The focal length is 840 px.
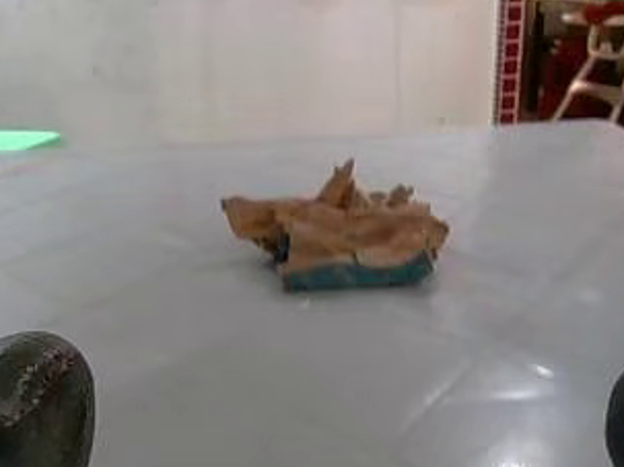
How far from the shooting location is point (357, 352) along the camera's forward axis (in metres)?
0.418

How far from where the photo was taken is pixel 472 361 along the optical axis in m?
0.407

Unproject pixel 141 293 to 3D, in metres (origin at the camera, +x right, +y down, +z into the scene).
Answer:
(-0.103, 0.037, 0.504)

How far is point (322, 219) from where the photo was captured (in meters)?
0.554

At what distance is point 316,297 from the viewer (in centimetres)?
49.4

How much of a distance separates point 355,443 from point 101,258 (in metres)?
0.290

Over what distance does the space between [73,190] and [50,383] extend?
73.0cm

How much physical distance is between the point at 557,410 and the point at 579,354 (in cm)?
6.2

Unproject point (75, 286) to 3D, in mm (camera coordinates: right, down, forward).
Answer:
(-147, 34, 517)

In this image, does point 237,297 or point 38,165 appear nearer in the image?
point 237,297

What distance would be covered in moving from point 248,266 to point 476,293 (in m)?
0.149

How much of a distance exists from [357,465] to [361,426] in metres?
0.029

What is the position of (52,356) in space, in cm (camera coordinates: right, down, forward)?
(-2.8, 1.4, 9.0)

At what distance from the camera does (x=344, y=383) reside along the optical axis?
15.20 inches

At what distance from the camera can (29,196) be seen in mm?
761

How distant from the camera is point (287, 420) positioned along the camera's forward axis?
356 mm

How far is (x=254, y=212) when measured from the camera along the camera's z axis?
0.562m

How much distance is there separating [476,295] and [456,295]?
12 millimetres

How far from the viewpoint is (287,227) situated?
0.535 m
